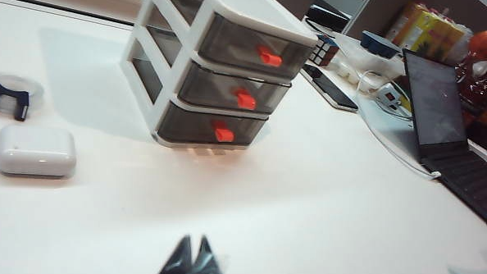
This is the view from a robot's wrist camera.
How far should the end effector advance along its axis to be level with the white earphone case near 34,151? Roughly is fine. Reply in plain English.
Answer:
Approximately 0.16 m.
How far do I need to slide sideways to line up with the white earphone case near 34,151? Roughly is fine. Reply in plain English.
Answer:
Looks like 0.14 m left.
gripper pushed 0.1 m where it points... still short of the drawer near 217,57?
Answer:
Yes.
how much further forward from the gripper tips to the small black clip near 2,97
Roughly is fine. Reply in plain English.
Answer:
Still 0.22 m.
In image terms, is the small black clip near 2,97 left of the end effector?
Answer:
Yes.
